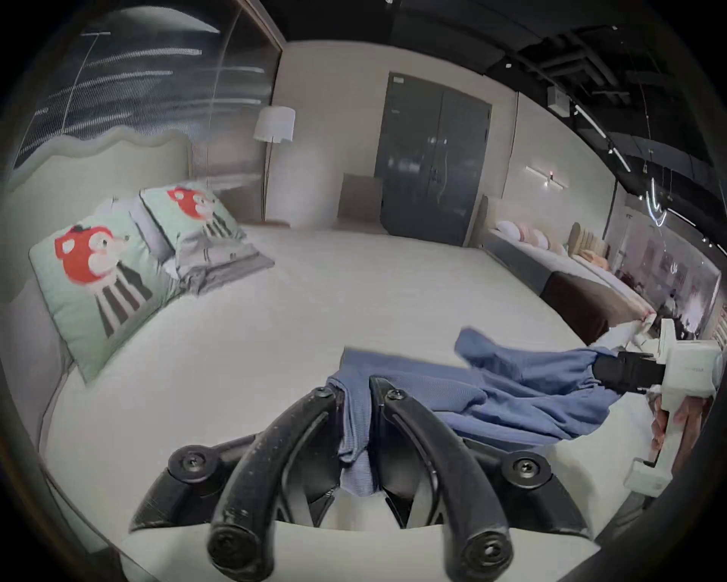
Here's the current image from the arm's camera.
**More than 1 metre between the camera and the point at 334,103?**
Yes

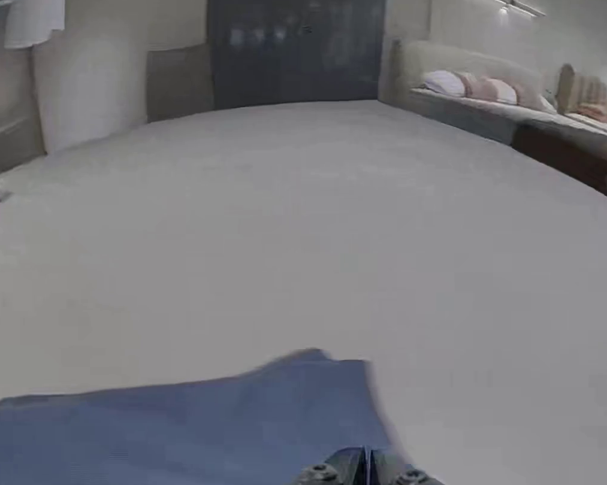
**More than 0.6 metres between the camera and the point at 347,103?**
Yes

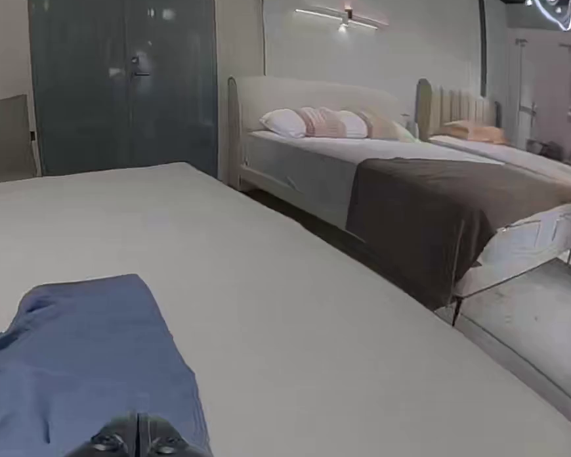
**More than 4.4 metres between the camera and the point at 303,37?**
No

